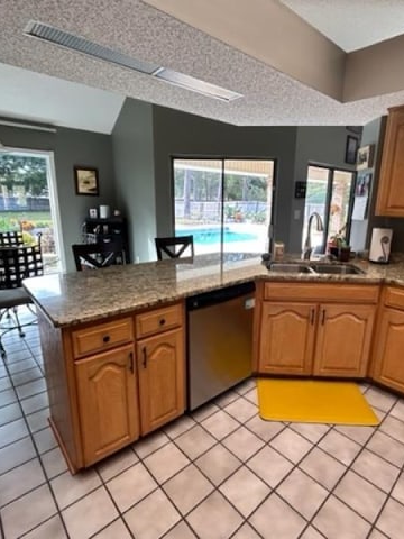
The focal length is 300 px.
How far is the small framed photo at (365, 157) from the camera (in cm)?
285.7
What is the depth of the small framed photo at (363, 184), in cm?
291.5
